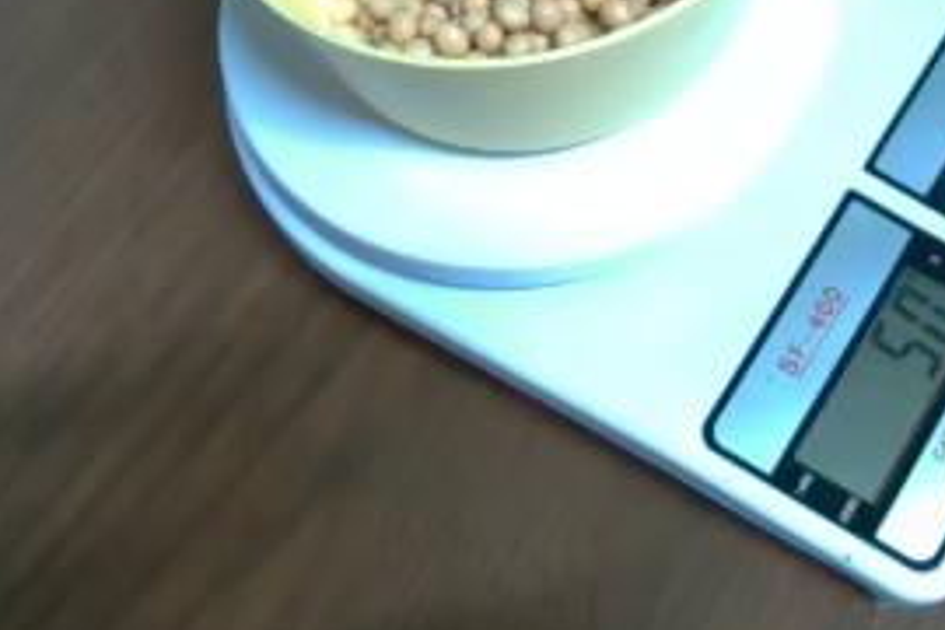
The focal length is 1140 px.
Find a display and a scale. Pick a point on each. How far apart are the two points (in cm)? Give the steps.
Display: at (922, 330), depth ≈ 24.3 cm
Scale: at (796, 281), depth ≈ 24.7 cm
Gap across the image ≈ 2.9 cm
Depth gap = 24.7 - 24.3 = 0.4 cm
Straight-line distance = √(gap across the image² + depth gap²) = √(2.9² + 0.4²) = 2.9 cm
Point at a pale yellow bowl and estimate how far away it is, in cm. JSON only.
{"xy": [554, 99], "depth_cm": 21.4}
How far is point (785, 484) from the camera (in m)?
0.235
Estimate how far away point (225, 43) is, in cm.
26.5
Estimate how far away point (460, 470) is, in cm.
26.0
